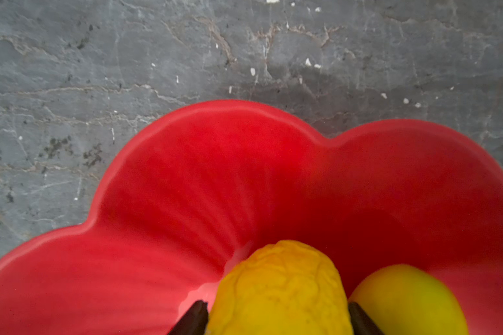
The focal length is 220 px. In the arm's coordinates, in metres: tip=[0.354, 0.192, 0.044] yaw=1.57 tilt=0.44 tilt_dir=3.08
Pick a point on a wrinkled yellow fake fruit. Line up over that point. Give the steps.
Wrinkled yellow fake fruit: at (278, 329)
Spot straight below the gripper: (278, 310)
Error right in the image ≈ -0.001 m
Error up in the image ≈ 0.011 m, ignoring height (the point only appears below the landing spot because of the viewpoint)
Image right, in the arm's axes = (cos(yaw), sin(yaw)) = (cos(1.57), sin(1.57)) = (0.001, 1.000)
Image up, in the arm's axes = (-sin(yaw), cos(yaw)) = (-1.000, 0.001)
Move = error right × image right + error up × image up = -0.001 × (0.001, 1.000) + 0.011 × (-1.000, 0.001) = (-0.011, -0.001) m
New position = tip + move = (0.354, 0.192) + (-0.011, -0.001) = (0.343, 0.191) m
Length of the move = √((-0.011)² + (-0.001)²) = 0.011 m
Lined up before moving (within 0.02 m)? 0.011 < 0.02, so yes
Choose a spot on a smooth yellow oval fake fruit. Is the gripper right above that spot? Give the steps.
Smooth yellow oval fake fruit: at (411, 304)
Spot straight below the gripper: (278, 310)
Error right in the image ≈ 0.050 m
Error up in the image ≈ 0.008 m
Image right, in the arm's axes = (cos(yaw), sin(yaw)) = (cos(1.57), sin(1.57)) = (0.001, 1.000)
Image up, in the arm's axes = (-sin(yaw), cos(yaw)) = (-1.000, 0.001)
Move = error right × image right + error up × image up = 0.050 × (0.001, 1.000) + 0.008 × (-1.000, 0.001) = (-0.008, 0.050) m
New position = tip + move = (0.354, 0.192) + (-0.008, 0.050) = (0.346, 0.242) m
Length of the move = √((-0.008)² + 0.050²) = 0.051 m
Lined up (within 0.02 m)? 0.051 ≥ 0.02, so no
